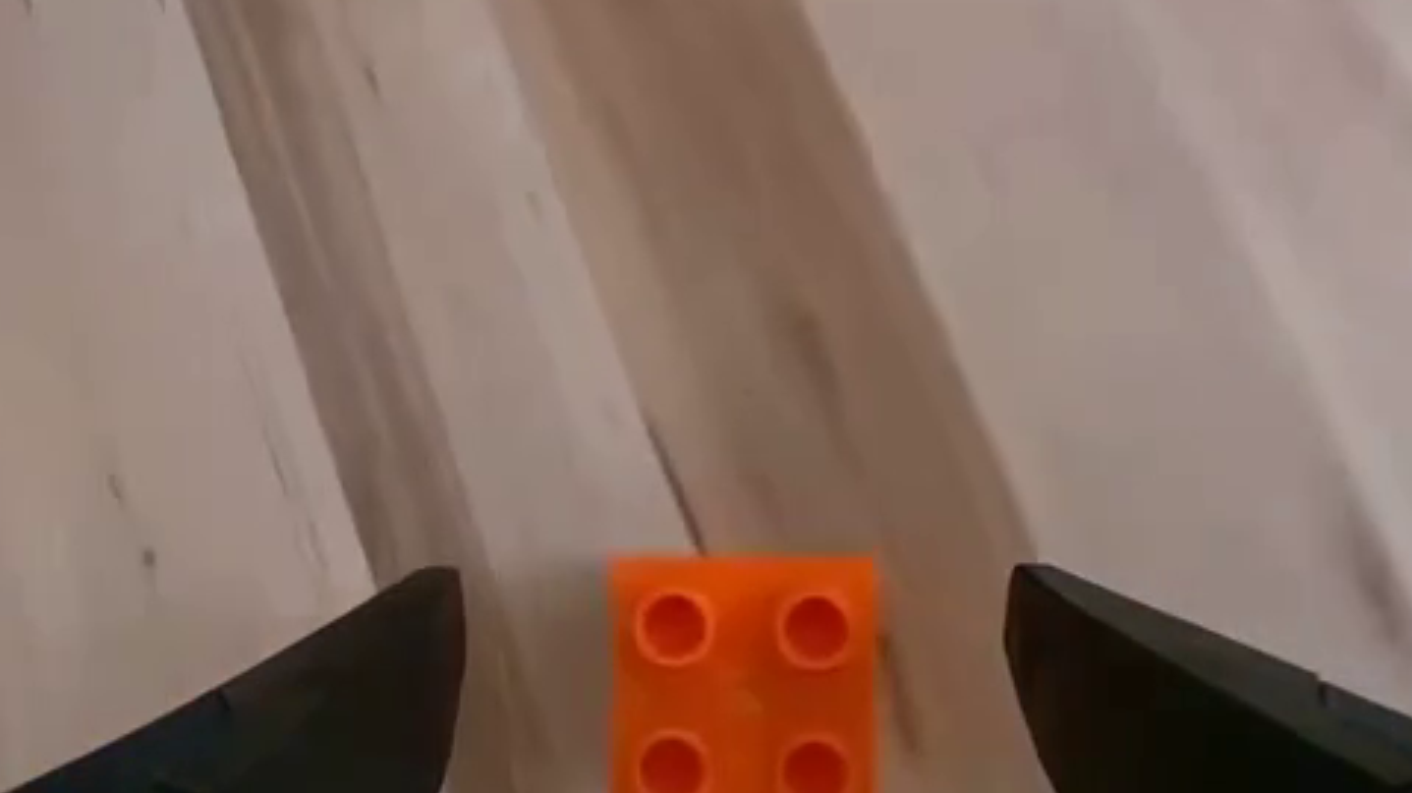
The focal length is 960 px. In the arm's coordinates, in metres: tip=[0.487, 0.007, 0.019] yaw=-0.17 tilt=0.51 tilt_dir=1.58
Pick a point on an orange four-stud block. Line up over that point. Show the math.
Orange four-stud block: pixel (747, 691)
Where the gripper would land: (746, 601)
Offset right in the picture ~ 0.001 m
Offset up in the picture ~ -0.010 m
Picture right, in the arm's axes = (cos(yaw), sin(yaw)) = (cos(-0.17), sin(-0.17)) = (0.986, -0.169)
Picture up, in the arm's axes = (-sin(yaw), cos(yaw)) = (0.169, 0.986)
Move = offset right * picture right + offset up * picture up = 0.001 * (0.986, -0.169) + (-0.010) * (0.169, 0.986) = (-0.001, -0.010) m
Target = tip + move = (0.487, 0.007) + (-0.001, -0.010) = (0.486, -0.003) m
Length of the move = sqrt((-0.001)**2 + (-0.010)**2) = 0.010 m
Lined up to begin with (within 0.02 m)? 0.010 < 0.02, so yes
